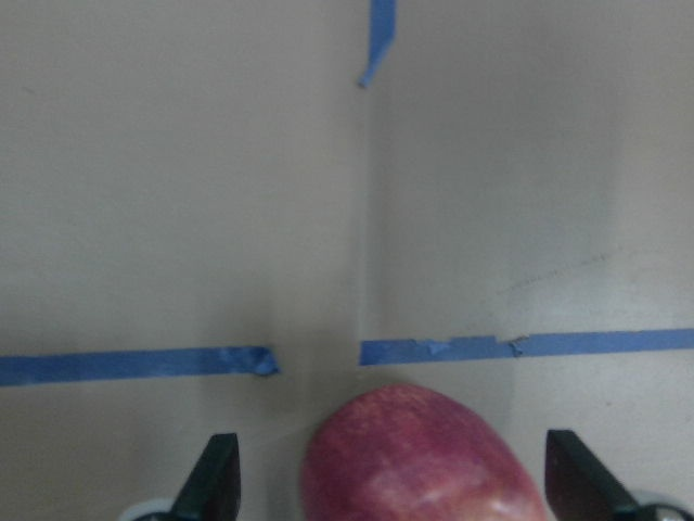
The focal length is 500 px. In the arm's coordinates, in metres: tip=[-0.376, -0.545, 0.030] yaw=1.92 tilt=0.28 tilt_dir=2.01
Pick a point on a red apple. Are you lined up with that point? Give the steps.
Red apple: pixel (403, 455)
Spot straight below the gripper: (388, 443)
Offset right in the image: about 0.002 m
Offset up in the image: about -0.001 m
Image right, in the arm's axes = (cos(yaw), sin(yaw)) = (cos(1.92), sin(1.92)) = (-0.342, 0.940)
Image up, in the arm's axes = (-sin(yaw), cos(yaw)) = (-0.940, -0.342)
Move = offset right * image right + offset up * image up = 0.002 * (-0.342, 0.940) + (-0.001) * (-0.940, -0.342) = (0.000, 0.002) m
Target = tip + move = (-0.376, -0.545) + (0.000, 0.002) = (-0.376, -0.543) m
Length of the move = sqrt(0.000^2 + 0.002^2) = 0.002 m
Lined up (within 0.02 m)? 0.002 < 0.02, so yes
